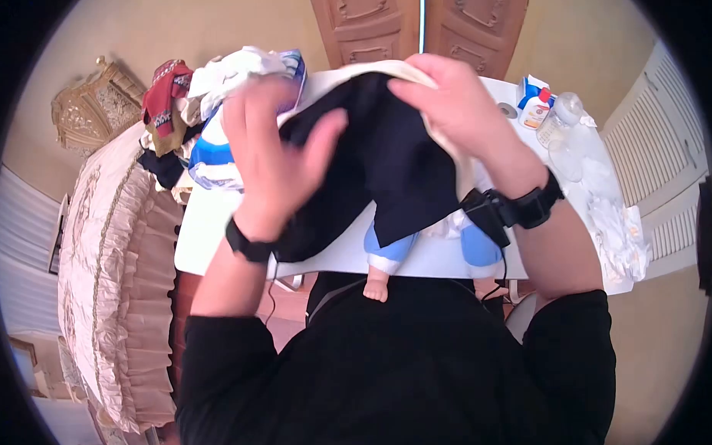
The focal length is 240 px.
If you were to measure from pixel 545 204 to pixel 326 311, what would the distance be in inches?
19.12

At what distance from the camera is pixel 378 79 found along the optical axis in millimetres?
193

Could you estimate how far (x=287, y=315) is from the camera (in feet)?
3.510

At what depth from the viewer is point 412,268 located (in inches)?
14.90

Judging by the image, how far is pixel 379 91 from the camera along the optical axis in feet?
0.664

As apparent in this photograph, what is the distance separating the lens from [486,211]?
0.199 metres

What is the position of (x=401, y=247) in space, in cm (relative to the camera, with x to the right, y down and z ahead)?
(6.5, 3.5, 33.5)

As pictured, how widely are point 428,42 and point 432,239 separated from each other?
880 millimetres

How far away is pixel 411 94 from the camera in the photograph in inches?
7.02

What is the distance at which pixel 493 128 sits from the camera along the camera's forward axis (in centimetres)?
14.6

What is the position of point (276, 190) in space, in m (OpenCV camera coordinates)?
(-0.068, -0.028, 0.195)

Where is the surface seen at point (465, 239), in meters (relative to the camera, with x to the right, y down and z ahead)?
(0.165, 0.024, 0.328)

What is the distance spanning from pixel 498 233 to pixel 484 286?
6.52 inches

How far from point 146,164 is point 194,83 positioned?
2.507 feet

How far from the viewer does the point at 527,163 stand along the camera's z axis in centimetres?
15.6

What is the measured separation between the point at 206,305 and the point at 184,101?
80.2 cm

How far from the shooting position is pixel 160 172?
2.659ft

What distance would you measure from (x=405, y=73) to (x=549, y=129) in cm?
44.5
